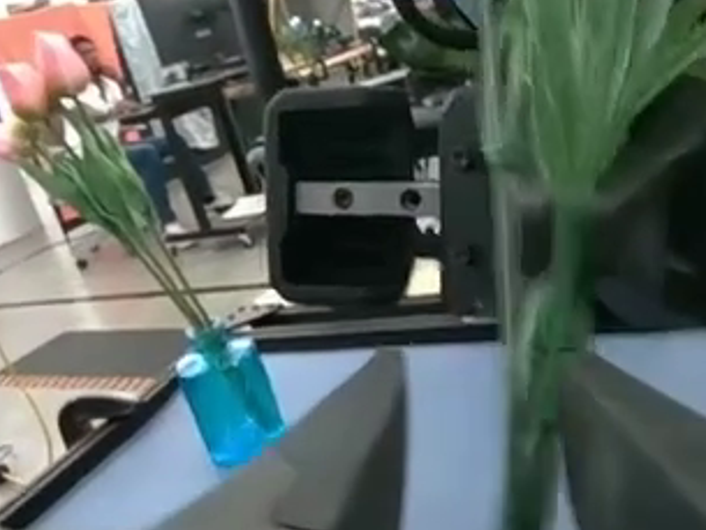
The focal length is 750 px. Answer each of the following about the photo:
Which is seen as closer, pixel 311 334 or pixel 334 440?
pixel 334 440

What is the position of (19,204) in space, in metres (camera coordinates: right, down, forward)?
(-2.610, -0.476, 6.118)

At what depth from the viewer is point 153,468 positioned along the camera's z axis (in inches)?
24.47

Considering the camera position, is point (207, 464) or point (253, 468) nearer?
point (253, 468)

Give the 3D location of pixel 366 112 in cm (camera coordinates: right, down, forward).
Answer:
(0.4, -4.4, 21.5)

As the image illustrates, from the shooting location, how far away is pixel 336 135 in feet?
0.733

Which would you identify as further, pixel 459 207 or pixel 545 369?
pixel 459 207

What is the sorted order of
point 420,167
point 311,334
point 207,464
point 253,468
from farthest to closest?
point 311,334, point 207,464, point 420,167, point 253,468

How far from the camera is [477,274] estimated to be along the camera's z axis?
18.9cm

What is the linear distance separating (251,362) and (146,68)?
4.000 meters

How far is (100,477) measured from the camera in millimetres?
632

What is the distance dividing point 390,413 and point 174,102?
4487mm

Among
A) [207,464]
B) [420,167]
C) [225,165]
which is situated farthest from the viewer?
[225,165]

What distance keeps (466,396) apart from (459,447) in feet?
0.220

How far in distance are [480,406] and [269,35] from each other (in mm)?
770

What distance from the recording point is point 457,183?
7.46 inches

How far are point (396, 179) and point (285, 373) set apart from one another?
517 millimetres

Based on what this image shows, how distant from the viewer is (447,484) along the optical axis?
1.594ft

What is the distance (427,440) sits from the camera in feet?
1.776

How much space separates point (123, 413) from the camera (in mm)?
699

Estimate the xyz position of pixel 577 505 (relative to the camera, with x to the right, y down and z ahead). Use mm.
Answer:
(28, 30, 93)

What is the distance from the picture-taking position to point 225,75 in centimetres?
431.2

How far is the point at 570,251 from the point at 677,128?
59mm
